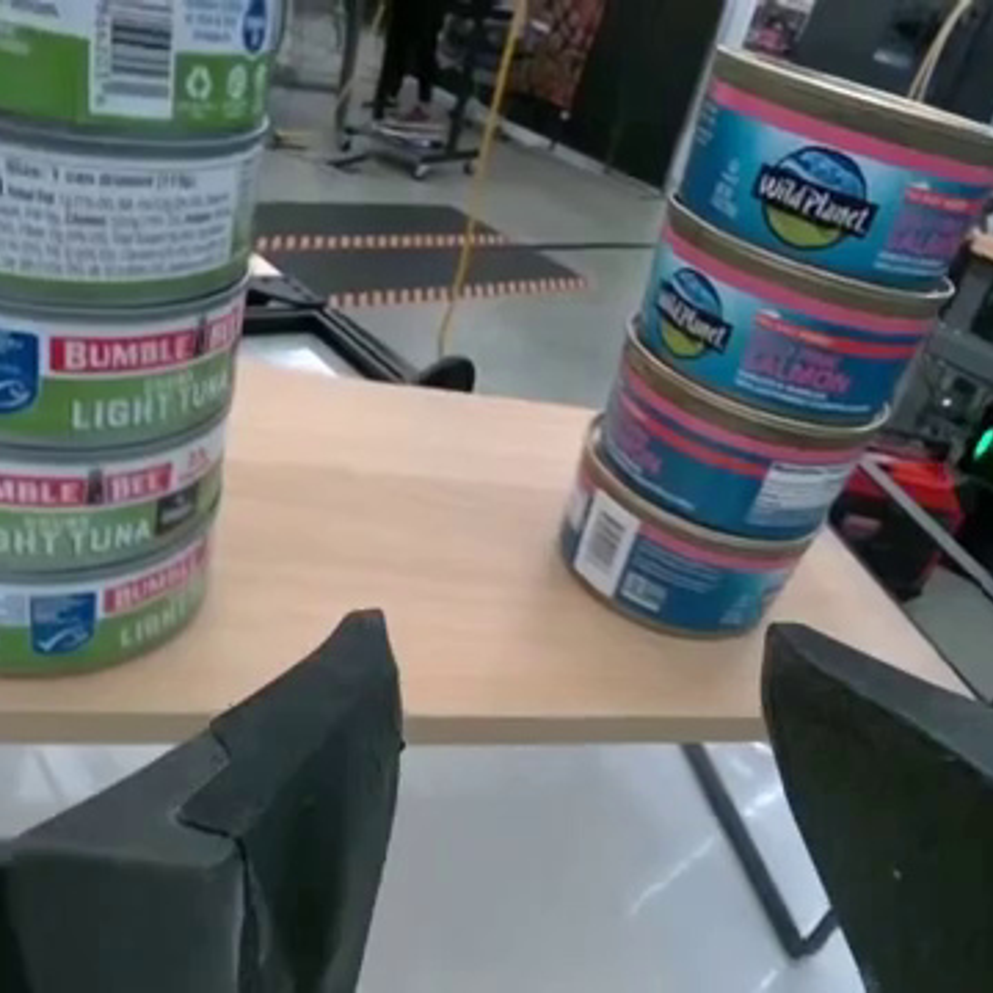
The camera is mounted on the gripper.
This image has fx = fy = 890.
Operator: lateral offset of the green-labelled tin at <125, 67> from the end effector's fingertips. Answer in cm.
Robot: 7.1 cm to the left
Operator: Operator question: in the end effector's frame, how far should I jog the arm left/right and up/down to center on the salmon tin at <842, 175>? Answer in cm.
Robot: 7.0 cm to the right, then 5.4 cm up
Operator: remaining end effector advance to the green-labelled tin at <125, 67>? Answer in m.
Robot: 0.059 m
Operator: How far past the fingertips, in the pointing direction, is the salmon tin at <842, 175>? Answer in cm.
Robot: 13.5 cm
